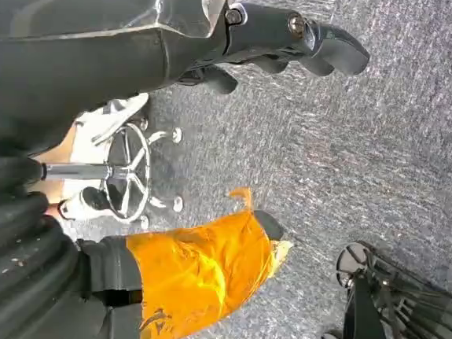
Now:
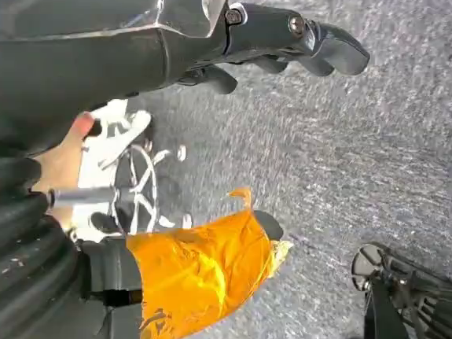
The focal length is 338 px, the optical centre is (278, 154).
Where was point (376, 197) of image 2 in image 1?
[367, 197]
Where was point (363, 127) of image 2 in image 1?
[360, 127]
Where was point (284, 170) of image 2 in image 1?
[278, 161]
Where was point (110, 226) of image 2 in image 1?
[101, 202]
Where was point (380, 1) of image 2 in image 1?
[389, 1]
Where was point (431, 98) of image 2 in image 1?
[430, 105]
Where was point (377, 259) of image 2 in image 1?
[362, 258]
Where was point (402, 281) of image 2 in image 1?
[384, 282]
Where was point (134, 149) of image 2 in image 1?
[129, 127]
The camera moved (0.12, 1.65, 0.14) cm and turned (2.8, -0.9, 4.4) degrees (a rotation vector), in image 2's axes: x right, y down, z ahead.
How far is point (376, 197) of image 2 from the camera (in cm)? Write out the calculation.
Same point in image 1: (367, 197)
Lens distortion: small
Without the rotation = (367, 197) rotated by (-2.8, 0.9, -4.4) degrees = (377, 207)
Shift in y = 207 - 197 = 10 px
Pixels from centre = 207 - 154 = 53 px
Depth = (focal length · move down - pixels from centre · move ahead) / shift = (338 · 1.65 - 53 · 0.14) / 10 = (557.7 - 7.42) / 10 = 550.28 / 10 = 55.0 cm
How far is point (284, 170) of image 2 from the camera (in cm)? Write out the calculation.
Same point in image 1: (278, 161)
Lens distortion: small
Without the rotation = (278, 161) rotated by (-2.8, 0.9, -4.4) degrees = (284, 177)
Shift in y = 177 - 170 = 7 px, too small to triangulate
Depth ≈ 68.3 cm
